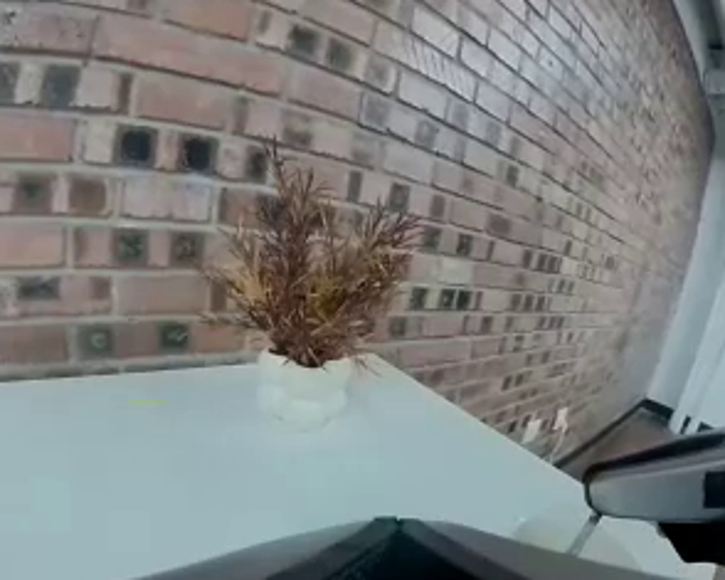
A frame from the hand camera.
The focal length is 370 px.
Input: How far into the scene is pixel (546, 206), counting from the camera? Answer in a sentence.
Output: I'd estimate 915 millimeters.
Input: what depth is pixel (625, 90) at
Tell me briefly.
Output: 1055 millimeters.
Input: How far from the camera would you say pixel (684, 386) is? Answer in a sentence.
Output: The camera is 2296 millimeters from pixel (684, 386).
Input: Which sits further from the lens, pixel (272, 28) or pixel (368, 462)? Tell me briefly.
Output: Probably pixel (272, 28).
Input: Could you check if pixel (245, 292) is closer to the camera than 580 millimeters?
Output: Yes.
